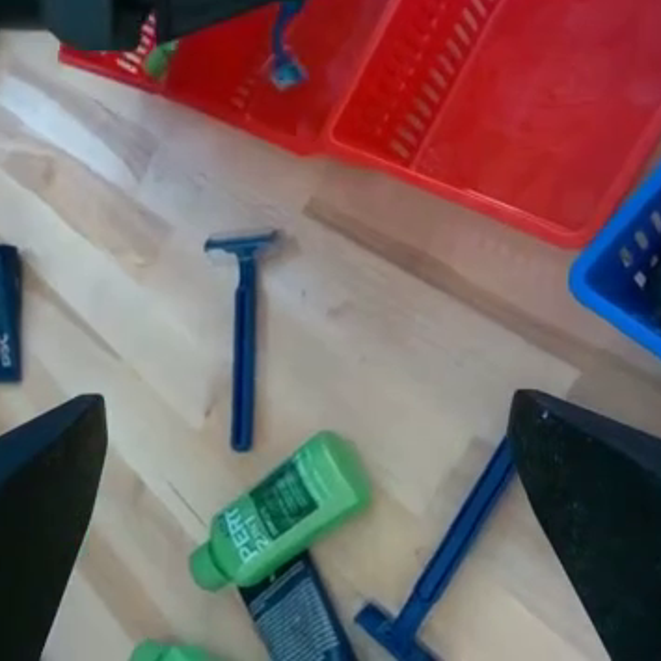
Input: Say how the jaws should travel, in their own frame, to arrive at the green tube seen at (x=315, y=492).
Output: right 1.1 cm, down 10.3 cm, forward 12.1 cm
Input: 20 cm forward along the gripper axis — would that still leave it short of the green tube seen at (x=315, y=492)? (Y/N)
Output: N
